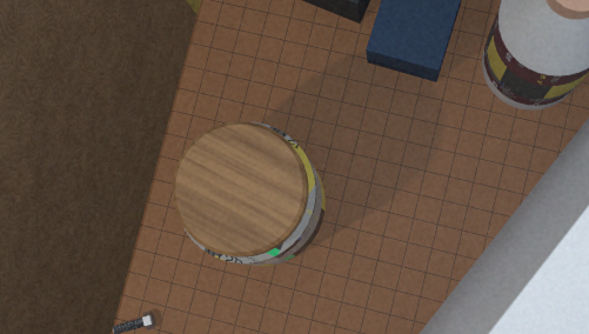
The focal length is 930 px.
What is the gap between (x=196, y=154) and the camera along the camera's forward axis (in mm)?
482

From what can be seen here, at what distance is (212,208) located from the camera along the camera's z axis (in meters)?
0.477

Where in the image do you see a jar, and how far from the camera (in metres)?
(248,194), 0.476 metres

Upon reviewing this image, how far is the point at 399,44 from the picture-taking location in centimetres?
54.1

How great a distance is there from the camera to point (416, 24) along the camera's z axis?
541 millimetres

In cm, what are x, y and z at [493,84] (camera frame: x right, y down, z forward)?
(11.7, -4.9, 54.9)

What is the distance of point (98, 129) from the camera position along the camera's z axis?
952mm

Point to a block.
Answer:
(414, 25)

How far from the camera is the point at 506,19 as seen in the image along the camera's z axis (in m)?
0.457

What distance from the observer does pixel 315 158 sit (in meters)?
0.570

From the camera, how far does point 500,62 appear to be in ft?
1.651
